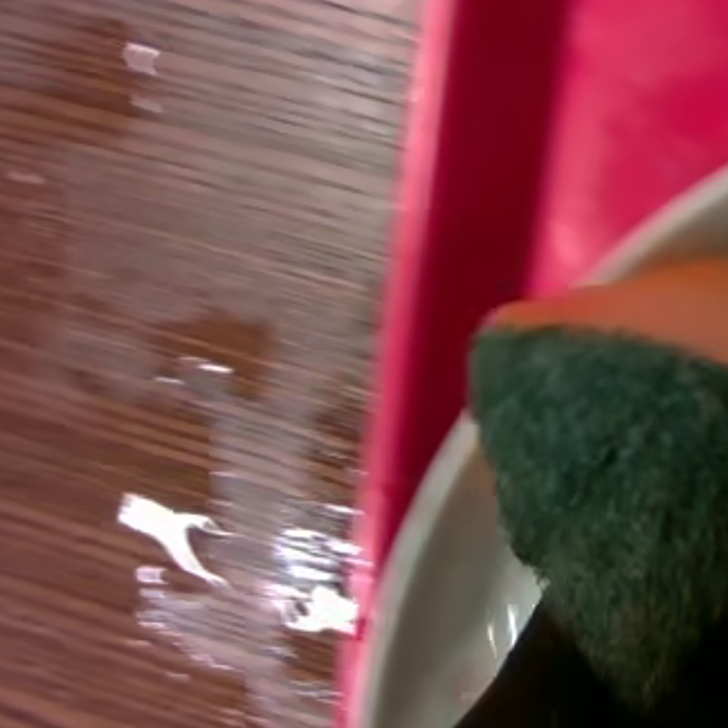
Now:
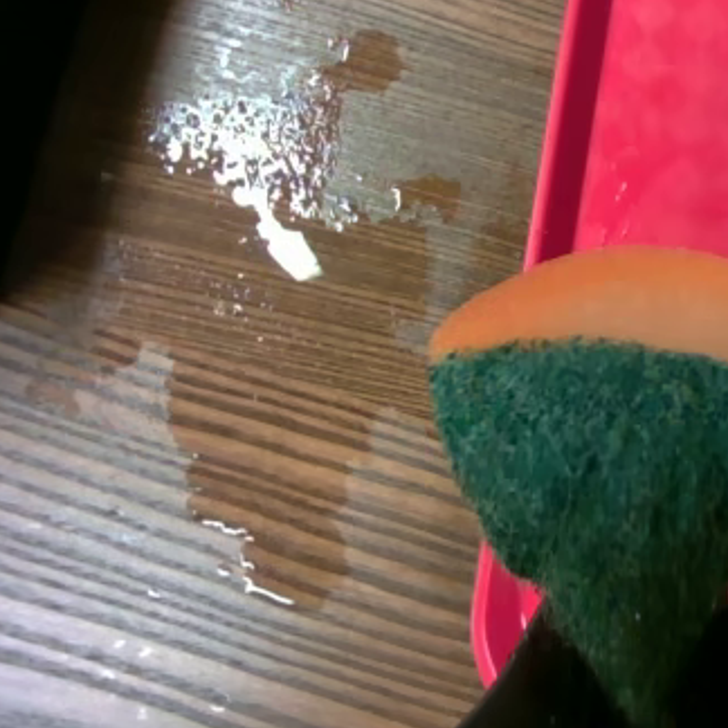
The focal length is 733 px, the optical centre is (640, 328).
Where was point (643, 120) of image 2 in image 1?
[649, 176]
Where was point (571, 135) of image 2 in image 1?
[478, 225]
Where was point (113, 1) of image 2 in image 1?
out of view
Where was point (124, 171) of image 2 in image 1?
out of view
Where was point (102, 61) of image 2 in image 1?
out of view
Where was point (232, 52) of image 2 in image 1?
out of view
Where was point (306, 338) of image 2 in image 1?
[24, 616]
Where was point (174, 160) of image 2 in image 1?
out of view
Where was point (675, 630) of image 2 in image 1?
on the gripper
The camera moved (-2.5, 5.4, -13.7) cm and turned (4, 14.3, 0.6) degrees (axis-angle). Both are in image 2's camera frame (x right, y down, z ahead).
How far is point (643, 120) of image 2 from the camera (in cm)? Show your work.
Same point in image 1: (649, 176)
Lens distortion: small
Without the rotation = (649, 176) rotated by (-4, -14.3, -0.6) degrees = (462, 226)
Parallax in x = 462 − 643 = -181 px
Pixels from centre = 462 − 640 = -178 px
Depth = (focal length × move right − pixels from centre × move ahead) / parallax = (733 × (-2.5) − (-178) × (-13.7)) / (-181) = (-1832.5 − 2438.6) / (-181) = -4271.1 / (-181) = 23.6 cm
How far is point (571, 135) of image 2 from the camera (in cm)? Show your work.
Same point in image 1: (478, 225)
Lens distortion: small
Without the rotation = (478, 225) rotated by (-4, -14.3, -0.6) degrees = (272, 273)
Parallax in x = 272 − 571 = -299 px
Pixels from centre = 272 − 640 = -368 px
Depth = (focal length × move right − pixels from centre × move ahead) / parallax = (733 × (-2.5) − (-368) × (-13.7)) / (-299) = (-1832.5 − 5041.6) / (-299) = -6874.1 / (-299) = 23.0 cm
